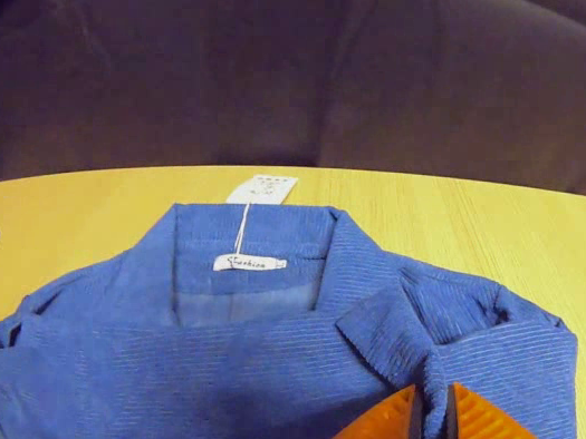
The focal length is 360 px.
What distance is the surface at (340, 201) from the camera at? Approx. 35.1 centimeters
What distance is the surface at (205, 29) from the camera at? Approx. 28.4 centimeters
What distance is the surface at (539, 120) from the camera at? Approx. 29.1 centimeters
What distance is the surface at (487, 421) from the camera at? Approx. 8.7 centimeters
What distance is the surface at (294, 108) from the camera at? Approx. 34.2 centimeters
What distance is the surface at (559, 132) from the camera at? Approx. 29.3 centimeters
